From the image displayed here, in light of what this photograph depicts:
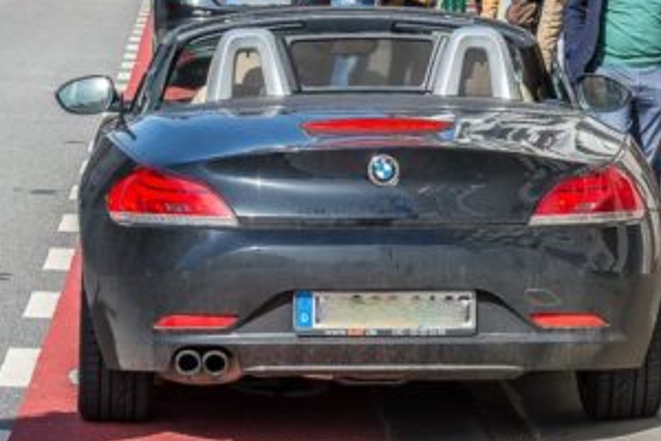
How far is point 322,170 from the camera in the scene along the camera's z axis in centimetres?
847

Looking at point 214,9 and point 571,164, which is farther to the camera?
point 214,9

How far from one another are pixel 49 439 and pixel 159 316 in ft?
2.22

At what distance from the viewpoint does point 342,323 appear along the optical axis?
8473mm

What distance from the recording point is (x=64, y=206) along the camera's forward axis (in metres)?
15.8

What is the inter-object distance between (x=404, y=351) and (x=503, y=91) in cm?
127

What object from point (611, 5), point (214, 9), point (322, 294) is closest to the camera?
point (322, 294)

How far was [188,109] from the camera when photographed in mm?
9229

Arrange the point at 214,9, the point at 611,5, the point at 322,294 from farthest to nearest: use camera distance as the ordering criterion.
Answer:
the point at 214,9
the point at 611,5
the point at 322,294

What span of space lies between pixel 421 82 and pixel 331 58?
431 mm

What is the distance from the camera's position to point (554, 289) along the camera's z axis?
8.54 meters

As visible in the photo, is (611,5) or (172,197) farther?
(611,5)

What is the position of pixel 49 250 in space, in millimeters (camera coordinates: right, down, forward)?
(-1283, 136, 13795)

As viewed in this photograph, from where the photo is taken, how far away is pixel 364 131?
28.2 ft

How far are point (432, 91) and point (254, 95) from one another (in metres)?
0.56

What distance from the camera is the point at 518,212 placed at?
8491 mm

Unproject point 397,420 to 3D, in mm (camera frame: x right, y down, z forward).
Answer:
(212, 630, 9587)

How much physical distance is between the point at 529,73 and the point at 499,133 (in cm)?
88

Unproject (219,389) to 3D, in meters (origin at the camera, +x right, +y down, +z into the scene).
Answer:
(-0.37, 0.56, 10.02)

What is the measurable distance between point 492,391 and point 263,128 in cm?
181

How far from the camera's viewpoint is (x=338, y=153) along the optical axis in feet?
27.9

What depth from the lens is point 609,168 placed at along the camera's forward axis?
28.5 ft

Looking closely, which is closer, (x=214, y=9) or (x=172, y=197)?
(x=172, y=197)
